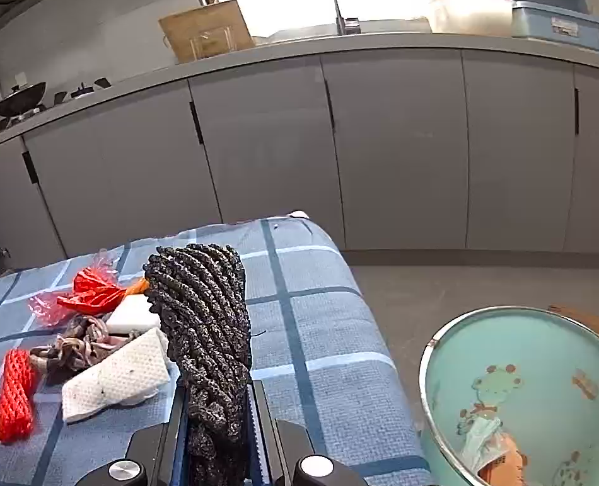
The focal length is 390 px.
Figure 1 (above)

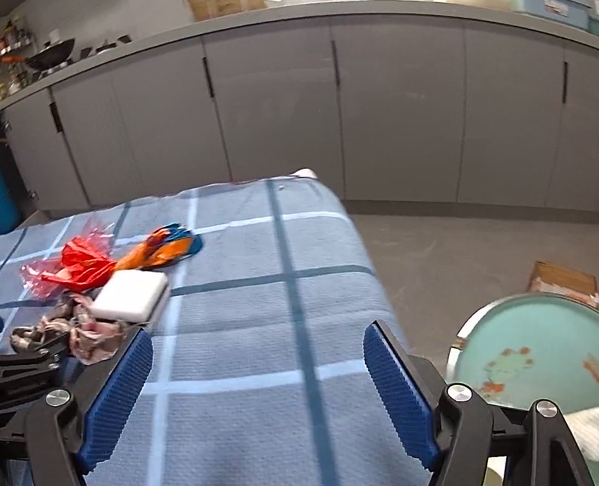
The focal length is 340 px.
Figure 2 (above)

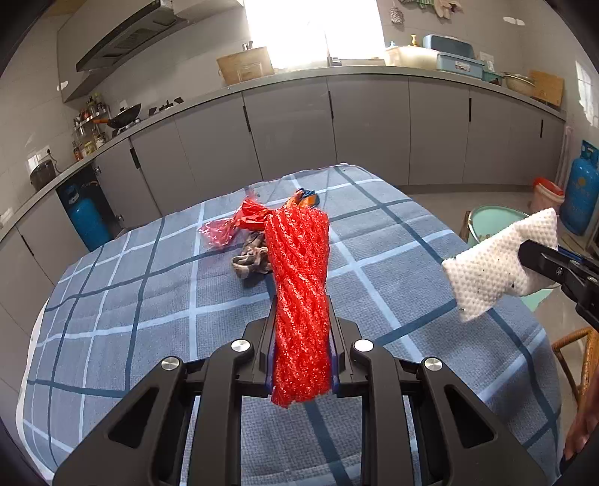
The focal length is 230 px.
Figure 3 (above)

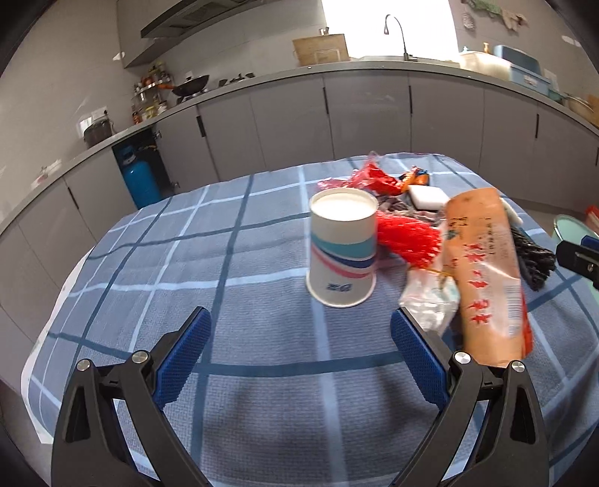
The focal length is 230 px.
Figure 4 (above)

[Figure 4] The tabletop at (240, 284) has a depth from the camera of 244 millimetres.
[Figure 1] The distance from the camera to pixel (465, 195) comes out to 1188 millimetres.
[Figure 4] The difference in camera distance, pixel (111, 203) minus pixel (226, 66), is -326 millimetres.
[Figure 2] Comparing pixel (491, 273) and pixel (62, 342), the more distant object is pixel (491, 273).
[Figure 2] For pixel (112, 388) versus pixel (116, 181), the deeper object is pixel (116, 181).
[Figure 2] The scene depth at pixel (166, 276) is 290 millimetres.
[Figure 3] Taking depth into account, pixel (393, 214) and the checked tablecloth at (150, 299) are 399 millimetres apart.
